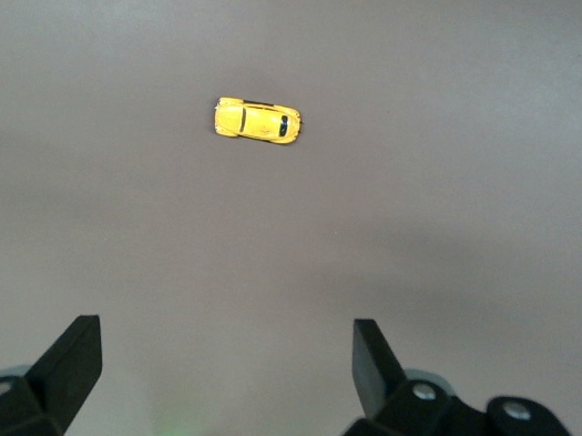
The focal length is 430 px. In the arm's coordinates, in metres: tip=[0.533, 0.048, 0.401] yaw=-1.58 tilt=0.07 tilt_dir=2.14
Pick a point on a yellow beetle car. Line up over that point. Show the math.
Yellow beetle car: pixel (247, 119)
Spot straight below the gripper: (266, 168)
Offset right in the image ~ -0.022 m
Offset up in the image ~ 0.066 m
Image right, in the arm's axes = (cos(yaw), sin(yaw)) = (cos(-1.58), sin(-1.58)) = (-0.009, -1.000)
Image up, in the arm's axes = (-sin(yaw), cos(yaw)) = (1.000, -0.009)
Move = offset right * image right + offset up * image up = -0.022 * (-0.009, -1.000) + 0.066 * (1.000, -0.009) = (0.066, 0.021) m
Goal = tip + move = (0.533, 0.048) + (0.066, 0.021) = (0.599, 0.069) m
Length of the move = sqrt(0.066**2 + 0.021**2) = 0.069 m
Lined up to begin with (within 0.02 m)? 0.069 >= 0.02, so no
